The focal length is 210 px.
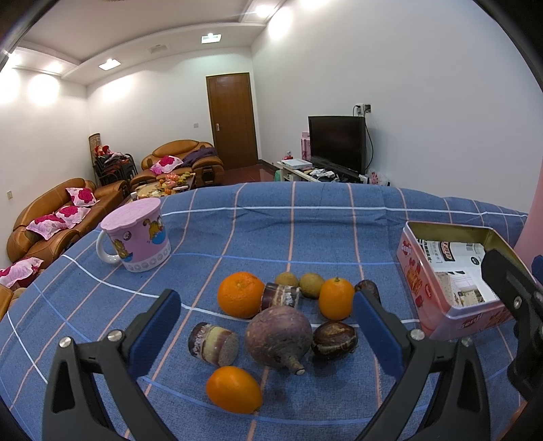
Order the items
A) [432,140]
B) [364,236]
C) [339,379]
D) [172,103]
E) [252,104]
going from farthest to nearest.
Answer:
[252,104] > [172,103] > [432,140] > [364,236] > [339,379]

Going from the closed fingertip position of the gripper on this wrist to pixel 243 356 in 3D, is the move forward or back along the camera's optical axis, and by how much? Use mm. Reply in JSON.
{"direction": "forward", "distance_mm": 21}

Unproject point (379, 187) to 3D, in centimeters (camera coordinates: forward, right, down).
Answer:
(29.4, 18.4, -7.2)

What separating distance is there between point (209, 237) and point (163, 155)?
12.127 feet

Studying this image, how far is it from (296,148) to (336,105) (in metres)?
1.071

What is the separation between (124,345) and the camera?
5.5cm

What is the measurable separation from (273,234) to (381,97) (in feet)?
4.987

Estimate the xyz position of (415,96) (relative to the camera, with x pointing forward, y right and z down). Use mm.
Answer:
(826, 938, -845)

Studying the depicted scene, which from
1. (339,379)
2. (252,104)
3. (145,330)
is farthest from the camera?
(252,104)

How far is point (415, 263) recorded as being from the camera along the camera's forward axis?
18.2 centimetres

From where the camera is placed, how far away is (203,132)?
368.4 centimetres

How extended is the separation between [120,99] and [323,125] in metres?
3.994

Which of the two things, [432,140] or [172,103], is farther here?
[172,103]

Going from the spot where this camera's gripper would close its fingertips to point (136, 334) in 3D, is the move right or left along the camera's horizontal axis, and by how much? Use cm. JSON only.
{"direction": "left", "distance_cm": 5.1}

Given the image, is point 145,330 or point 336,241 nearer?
point 145,330

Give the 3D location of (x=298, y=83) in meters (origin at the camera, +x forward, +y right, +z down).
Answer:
(2.090, 0.416, -1.845)

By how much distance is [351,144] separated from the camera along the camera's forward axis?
1409 mm

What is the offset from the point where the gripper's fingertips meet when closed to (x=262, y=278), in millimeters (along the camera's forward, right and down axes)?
(106, -3, 19)

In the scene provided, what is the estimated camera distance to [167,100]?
10.364 feet

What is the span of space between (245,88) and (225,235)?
172.87 inches

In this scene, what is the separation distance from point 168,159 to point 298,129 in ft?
7.071

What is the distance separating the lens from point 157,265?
275 mm

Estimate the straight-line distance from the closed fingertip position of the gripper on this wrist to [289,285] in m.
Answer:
0.061

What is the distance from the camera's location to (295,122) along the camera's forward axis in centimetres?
249.5

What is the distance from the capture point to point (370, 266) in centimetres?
23.3

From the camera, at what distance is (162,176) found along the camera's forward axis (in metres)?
2.665

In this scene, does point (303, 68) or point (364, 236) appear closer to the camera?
point (364, 236)
